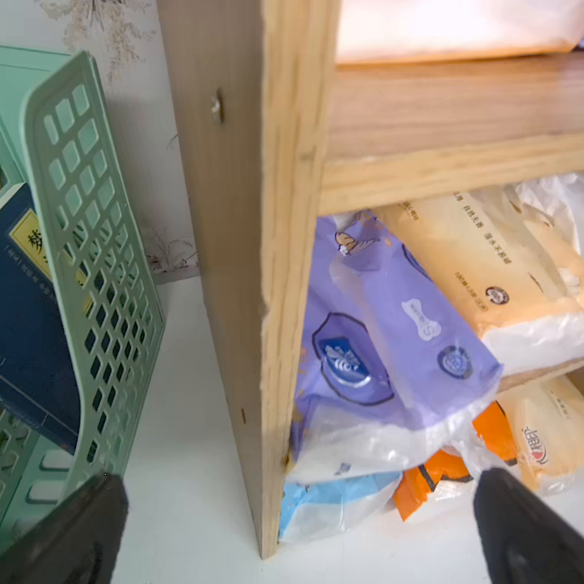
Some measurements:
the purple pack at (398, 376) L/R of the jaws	Right.
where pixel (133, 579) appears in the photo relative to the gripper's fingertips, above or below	Below.
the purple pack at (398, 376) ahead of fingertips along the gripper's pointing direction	0.060 m.
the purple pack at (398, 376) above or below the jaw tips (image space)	Above.
